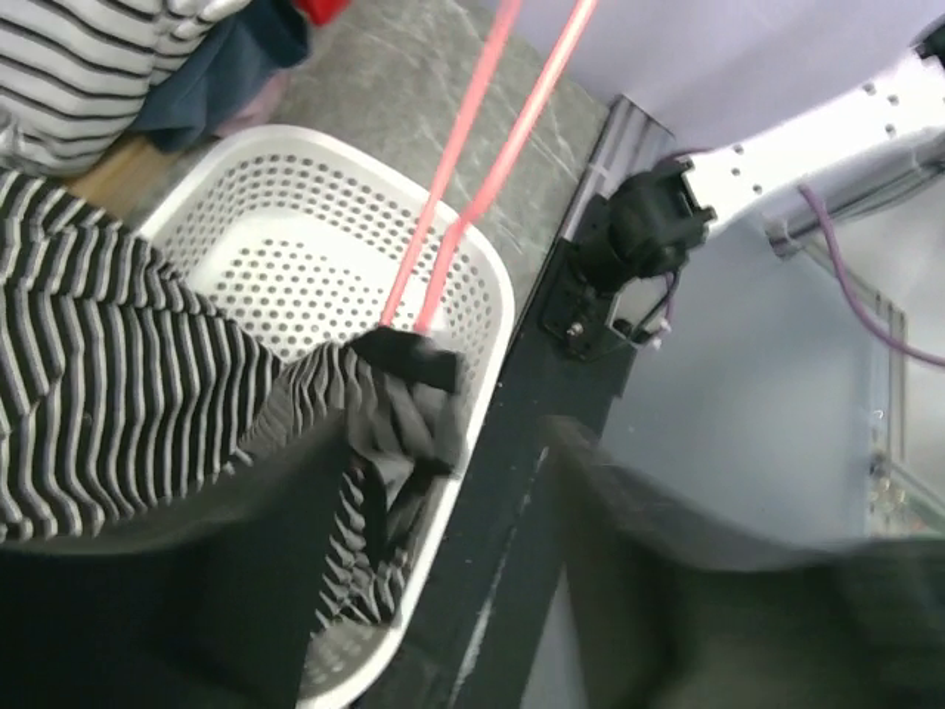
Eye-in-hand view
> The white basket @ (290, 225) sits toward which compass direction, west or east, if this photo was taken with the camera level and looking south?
east
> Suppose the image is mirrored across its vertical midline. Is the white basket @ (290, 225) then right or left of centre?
right
